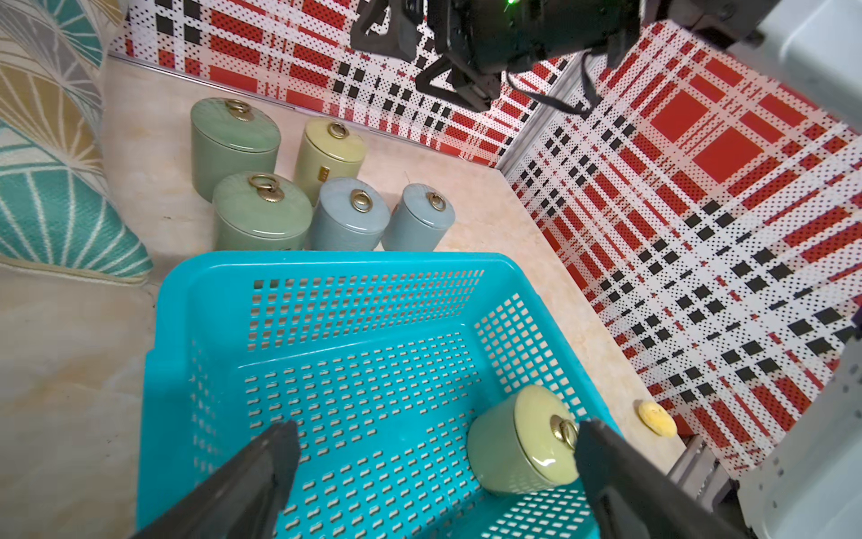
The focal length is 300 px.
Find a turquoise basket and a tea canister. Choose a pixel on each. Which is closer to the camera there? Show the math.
Turquoise basket: pixel (375, 346), depth ≈ 34.5 cm
Tea canister: pixel (235, 133), depth ≈ 30.5 cm
Compare the depths: 30.5 < 34.5
Closer to the camera: tea canister
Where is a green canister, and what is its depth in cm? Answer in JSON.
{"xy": [265, 210], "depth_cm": 26.6}
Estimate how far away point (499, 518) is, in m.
0.287
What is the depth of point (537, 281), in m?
0.615
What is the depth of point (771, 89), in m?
0.512
